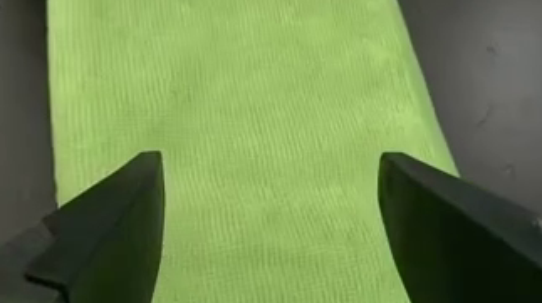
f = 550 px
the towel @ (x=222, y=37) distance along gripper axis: 4.5 inches
